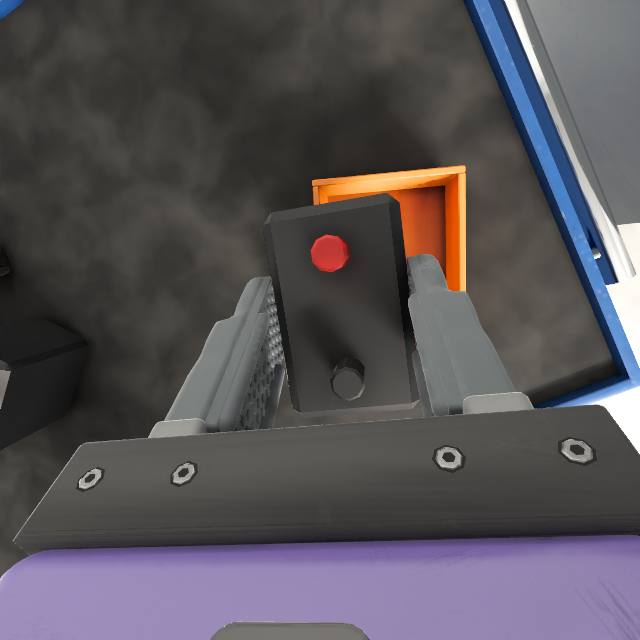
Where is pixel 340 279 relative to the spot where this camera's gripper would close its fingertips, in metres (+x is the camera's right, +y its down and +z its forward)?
(-0.002, -0.006, -0.015)

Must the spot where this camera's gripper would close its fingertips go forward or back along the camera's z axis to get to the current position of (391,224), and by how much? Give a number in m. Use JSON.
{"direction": "back", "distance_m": 0.021}

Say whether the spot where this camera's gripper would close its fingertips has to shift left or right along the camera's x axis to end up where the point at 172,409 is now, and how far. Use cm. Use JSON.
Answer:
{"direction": "left", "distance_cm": 4.5}

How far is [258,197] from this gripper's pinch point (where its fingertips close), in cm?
17.1

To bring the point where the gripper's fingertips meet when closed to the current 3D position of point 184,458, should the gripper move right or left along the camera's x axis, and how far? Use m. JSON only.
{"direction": "left", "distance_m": 0.033}

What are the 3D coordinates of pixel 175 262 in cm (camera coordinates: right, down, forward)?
(-11.6, -4.6, 31.0)

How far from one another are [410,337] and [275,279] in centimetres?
5.4

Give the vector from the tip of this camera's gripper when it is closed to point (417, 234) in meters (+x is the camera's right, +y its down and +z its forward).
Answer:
(0.060, -0.052, 0.122)

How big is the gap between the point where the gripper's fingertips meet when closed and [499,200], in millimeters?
180

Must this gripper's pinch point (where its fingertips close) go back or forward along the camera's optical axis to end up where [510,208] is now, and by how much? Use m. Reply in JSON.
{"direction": "forward", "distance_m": 0.116}

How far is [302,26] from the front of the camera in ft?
0.877

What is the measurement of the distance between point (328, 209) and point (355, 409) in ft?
0.244

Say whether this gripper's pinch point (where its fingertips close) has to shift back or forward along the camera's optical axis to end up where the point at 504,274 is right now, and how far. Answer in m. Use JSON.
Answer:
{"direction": "forward", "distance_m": 0.124}

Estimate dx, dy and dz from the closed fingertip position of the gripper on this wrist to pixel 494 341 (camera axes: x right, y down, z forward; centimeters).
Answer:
(12.0, 2.5, 13.3)

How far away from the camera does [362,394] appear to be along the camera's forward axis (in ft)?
0.473

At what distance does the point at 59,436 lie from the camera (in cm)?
35.5

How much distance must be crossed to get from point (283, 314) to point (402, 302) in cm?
4.4

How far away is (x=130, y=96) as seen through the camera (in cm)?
29.2

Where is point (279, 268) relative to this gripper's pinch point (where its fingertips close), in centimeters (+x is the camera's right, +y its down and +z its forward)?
(-2.4, -1.0, -1.3)

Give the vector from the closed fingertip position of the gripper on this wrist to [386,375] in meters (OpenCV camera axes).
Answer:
(0.015, 0.029, -0.011)
